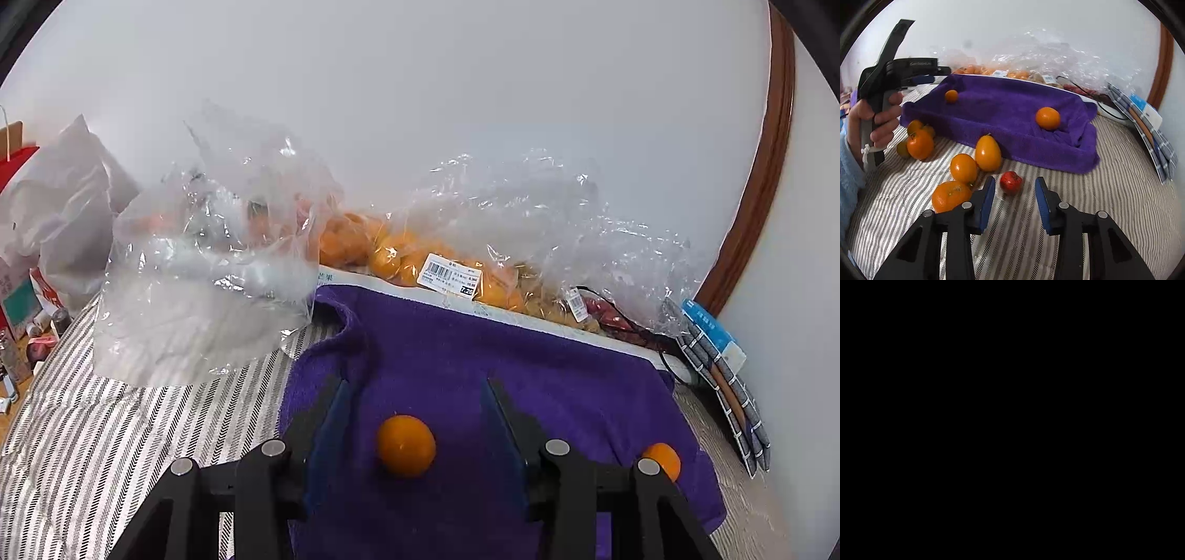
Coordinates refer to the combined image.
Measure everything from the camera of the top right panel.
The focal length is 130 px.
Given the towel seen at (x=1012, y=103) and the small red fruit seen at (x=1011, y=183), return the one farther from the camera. towel
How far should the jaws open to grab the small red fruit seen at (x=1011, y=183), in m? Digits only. 0.025
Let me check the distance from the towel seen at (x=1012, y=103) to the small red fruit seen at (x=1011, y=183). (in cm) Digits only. 19.2
